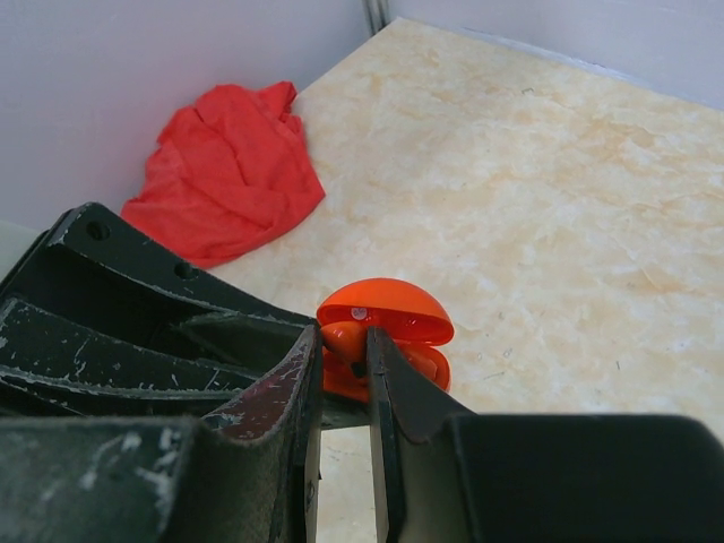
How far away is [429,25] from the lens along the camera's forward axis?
0.729m

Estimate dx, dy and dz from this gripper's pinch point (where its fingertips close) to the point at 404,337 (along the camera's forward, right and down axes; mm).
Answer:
(3, 18, 1)

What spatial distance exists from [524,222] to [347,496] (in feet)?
1.063

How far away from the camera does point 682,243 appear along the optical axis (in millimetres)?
423

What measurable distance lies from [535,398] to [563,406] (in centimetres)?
2.3

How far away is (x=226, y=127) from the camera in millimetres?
599

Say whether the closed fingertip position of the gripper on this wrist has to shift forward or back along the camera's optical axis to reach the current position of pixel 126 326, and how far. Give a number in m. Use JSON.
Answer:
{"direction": "forward", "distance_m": 0.019}

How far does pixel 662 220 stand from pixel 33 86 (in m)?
0.715

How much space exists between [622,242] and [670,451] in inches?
18.58

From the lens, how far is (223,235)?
53.6cm

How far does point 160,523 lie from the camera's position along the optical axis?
29 millimetres

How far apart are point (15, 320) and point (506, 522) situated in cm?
15.3

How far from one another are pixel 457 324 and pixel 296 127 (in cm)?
36.9

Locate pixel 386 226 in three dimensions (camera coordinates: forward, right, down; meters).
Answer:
(0.516, 0.028, -0.056)

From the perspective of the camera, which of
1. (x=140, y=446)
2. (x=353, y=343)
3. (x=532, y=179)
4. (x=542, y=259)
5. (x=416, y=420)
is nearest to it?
(x=140, y=446)

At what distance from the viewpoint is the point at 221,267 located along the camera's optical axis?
54.0 centimetres

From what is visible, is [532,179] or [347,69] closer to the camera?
[532,179]

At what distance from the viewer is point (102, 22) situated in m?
0.532

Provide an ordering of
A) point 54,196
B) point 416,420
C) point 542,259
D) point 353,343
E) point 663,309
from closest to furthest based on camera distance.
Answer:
point 416,420
point 353,343
point 663,309
point 542,259
point 54,196

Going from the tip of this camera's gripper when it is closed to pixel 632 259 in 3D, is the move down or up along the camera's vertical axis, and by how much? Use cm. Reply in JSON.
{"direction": "up", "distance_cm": 3.5}

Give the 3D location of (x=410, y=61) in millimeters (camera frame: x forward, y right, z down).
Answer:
(686, 75, -332)

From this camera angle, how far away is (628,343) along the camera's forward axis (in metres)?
0.385

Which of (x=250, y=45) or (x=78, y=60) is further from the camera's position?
(x=250, y=45)

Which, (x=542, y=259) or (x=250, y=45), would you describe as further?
(x=250, y=45)

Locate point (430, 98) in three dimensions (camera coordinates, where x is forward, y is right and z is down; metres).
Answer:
(0.625, 0.097, -0.249)

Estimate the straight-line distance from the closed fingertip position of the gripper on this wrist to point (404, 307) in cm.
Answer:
2.1

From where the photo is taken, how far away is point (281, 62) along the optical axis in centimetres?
71.8
